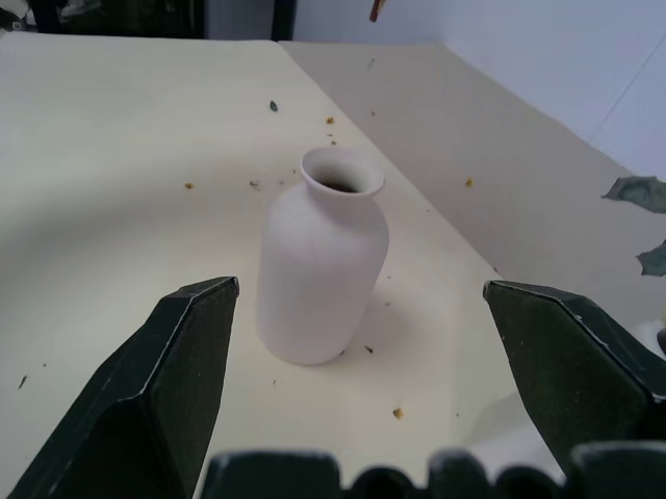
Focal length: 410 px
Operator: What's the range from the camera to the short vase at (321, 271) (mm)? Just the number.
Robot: 230
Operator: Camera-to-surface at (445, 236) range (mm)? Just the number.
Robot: 431
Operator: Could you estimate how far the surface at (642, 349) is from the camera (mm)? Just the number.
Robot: 66
